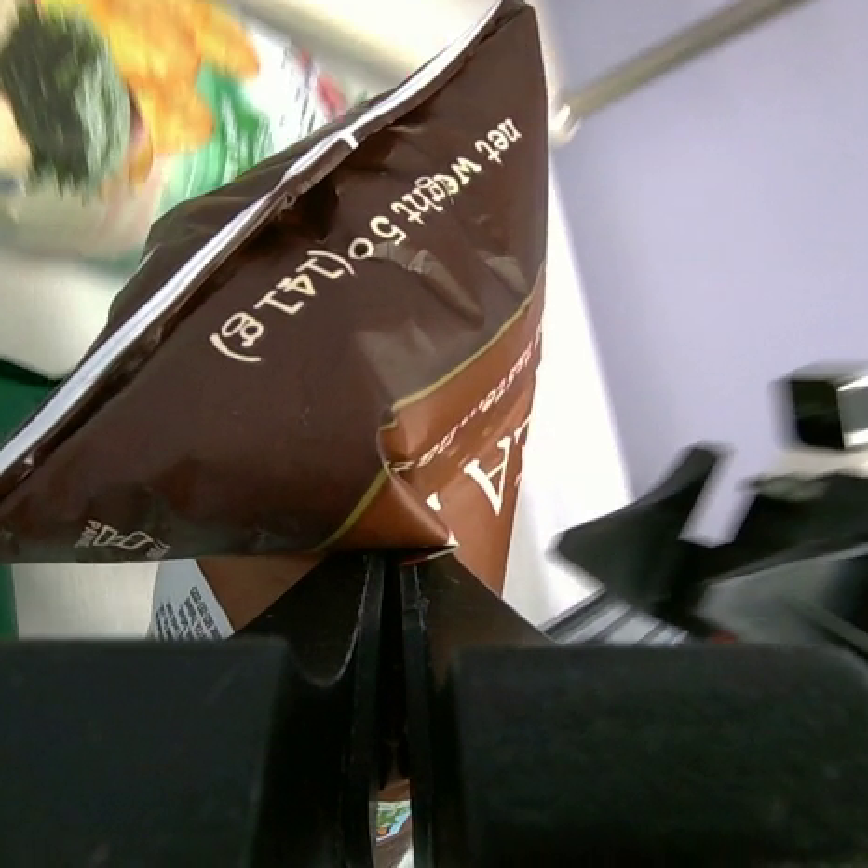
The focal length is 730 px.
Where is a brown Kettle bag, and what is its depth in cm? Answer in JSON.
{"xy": [304, 384], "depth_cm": 9.6}
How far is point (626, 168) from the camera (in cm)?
76.1
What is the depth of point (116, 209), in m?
0.267
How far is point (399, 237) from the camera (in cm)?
11.7
